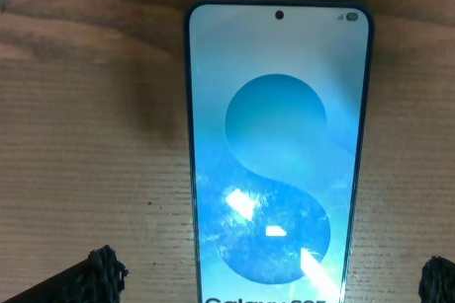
Operator: What distance along the pointing axis separates the jaws from the phone @ [278, 53] (inches)? Just the number.
Robot: 2.6
Operator: Given the wrist camera frame, should the end effector be moved up or down to point directly at the phone @ [278, 53]?
Robot: up
